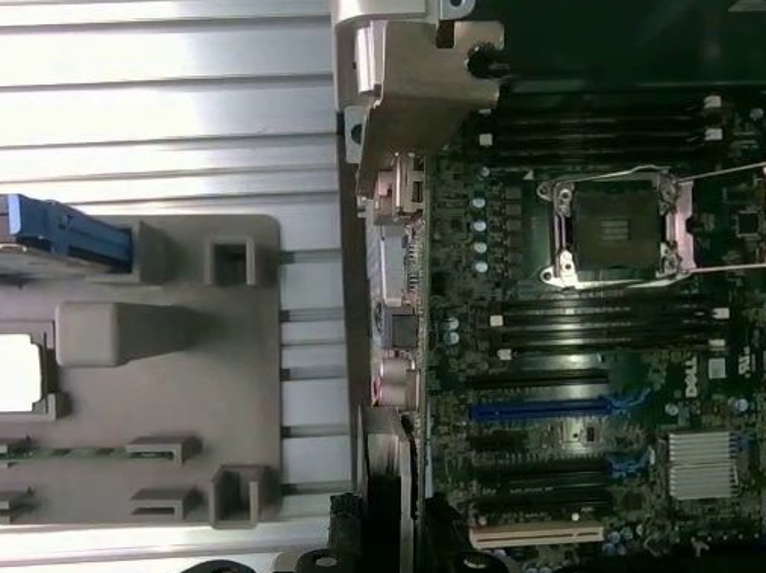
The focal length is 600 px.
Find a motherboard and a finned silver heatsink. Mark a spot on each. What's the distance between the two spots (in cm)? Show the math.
Motherboard: pixel (618, 266), depth ≈ 39.2 cm
Finned silver heatsink: pixel (703, 455), depth ≈ 39.5 cm
Gap across the image ≈ 13.9 cm
Depth gap = 39.5 - 39.2 = 0.3 cm
Total distance = √(gap across the image² + depth gap²) = √(13.9² + 0.3²) = 13.9 cm
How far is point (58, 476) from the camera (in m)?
0.400
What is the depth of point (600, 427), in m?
0.397
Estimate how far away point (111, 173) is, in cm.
40.3
